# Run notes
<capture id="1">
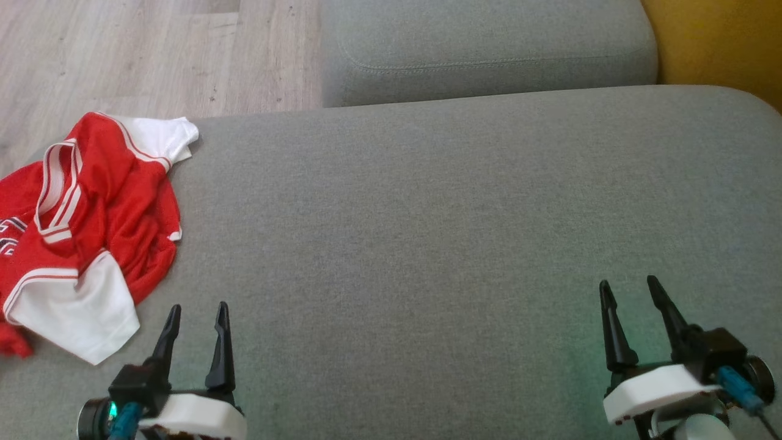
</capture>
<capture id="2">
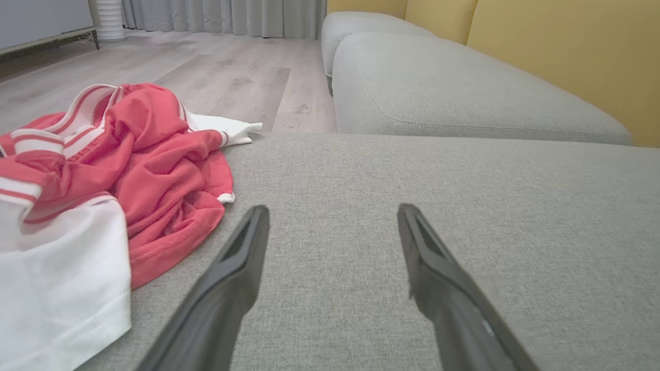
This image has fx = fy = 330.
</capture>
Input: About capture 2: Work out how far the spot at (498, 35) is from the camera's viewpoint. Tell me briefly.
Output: Around 4.2ft.
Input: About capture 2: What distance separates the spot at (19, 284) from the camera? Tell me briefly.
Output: Approximately 0.5ft.
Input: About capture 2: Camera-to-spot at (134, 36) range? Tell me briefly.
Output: 9.7ft from the camera.
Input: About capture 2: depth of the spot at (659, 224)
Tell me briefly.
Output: Somewhere near 0.9ft.
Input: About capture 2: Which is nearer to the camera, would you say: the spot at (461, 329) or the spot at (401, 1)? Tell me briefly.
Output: It's the spot at (461, 329).
